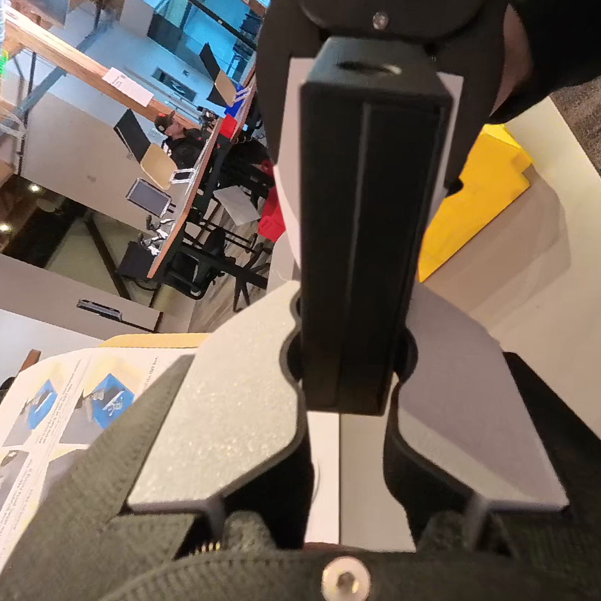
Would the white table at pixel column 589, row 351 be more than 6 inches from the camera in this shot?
Yes
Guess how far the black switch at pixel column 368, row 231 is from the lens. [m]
Around 0.075 metres
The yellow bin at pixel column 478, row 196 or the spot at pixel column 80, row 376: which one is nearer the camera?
The yellow bin at pixel column 478, row 196
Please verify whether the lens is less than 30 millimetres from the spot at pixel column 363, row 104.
No
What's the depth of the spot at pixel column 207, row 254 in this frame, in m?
Around 2.908 metres
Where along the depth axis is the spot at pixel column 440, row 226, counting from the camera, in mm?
Around 444 millimetres
